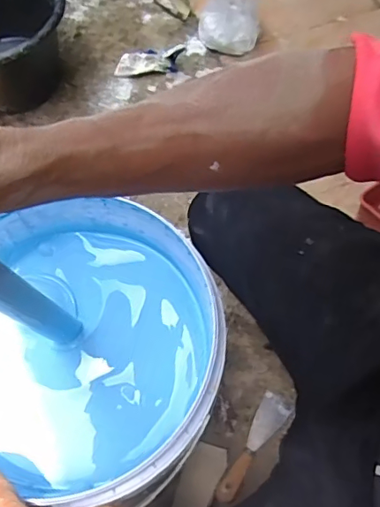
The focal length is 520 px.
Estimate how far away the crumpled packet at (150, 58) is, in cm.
111.2
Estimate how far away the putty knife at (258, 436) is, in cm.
77.1
